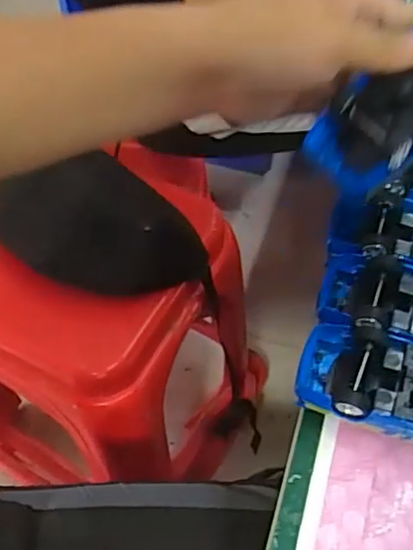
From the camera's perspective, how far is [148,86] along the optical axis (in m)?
0.336

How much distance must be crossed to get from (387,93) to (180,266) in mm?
347

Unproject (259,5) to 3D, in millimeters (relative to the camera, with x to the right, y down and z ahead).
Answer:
(28, -138, 317)

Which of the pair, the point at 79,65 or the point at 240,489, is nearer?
the point at 79,65

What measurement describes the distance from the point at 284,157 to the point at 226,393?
669mm

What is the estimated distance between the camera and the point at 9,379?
651mm

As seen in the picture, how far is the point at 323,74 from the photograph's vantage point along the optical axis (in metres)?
0.328

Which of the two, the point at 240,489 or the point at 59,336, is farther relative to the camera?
the point at 59,336

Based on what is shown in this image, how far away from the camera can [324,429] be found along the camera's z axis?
0.341 meters

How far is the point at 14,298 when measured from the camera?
62.8cm

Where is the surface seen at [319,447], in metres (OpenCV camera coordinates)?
(0.065, 0.100, 0.337)

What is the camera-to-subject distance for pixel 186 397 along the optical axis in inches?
45.13

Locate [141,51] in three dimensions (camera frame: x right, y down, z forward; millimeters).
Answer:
(-34, -117, 324)

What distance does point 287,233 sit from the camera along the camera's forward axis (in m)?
1.333

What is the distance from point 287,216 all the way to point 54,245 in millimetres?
802

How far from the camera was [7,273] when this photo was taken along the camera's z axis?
631 mm

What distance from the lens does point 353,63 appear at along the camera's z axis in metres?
0.327

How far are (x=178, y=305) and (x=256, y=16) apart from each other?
384mm

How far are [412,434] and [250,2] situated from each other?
0.243 metres

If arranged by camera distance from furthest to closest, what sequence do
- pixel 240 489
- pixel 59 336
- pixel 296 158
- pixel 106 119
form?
pixel 296 158 > pixel 59 336 > pixel 240 489 > pixel 106 119

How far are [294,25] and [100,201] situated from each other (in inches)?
13.44

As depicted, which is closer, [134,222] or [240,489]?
[240,489]

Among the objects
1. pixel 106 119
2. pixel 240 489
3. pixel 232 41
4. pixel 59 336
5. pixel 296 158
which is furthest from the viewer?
pixel 296 158
